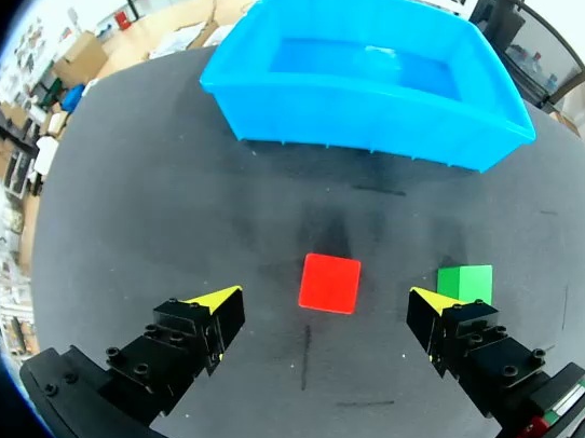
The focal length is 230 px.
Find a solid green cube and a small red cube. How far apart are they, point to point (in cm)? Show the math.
Solid green cube: at (463, 283), depth ≈ 11.9 cm
Small red cube: at (329, 287), depth ≈ 11.5 cm
Gap in the image plane ≈ 8.5 cm
Depth gap = 11.9 − 11.5 = 0.4 cm
Straight-line distance = √(gap in the image plane² + depth gap²) = √(8.5² + 0.4²) = 8.5 cm
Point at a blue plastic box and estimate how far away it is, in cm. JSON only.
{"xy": [329, 66], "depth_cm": 19.8}
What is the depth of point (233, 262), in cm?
14.3
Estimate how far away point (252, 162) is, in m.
0.165
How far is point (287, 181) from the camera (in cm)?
16.2
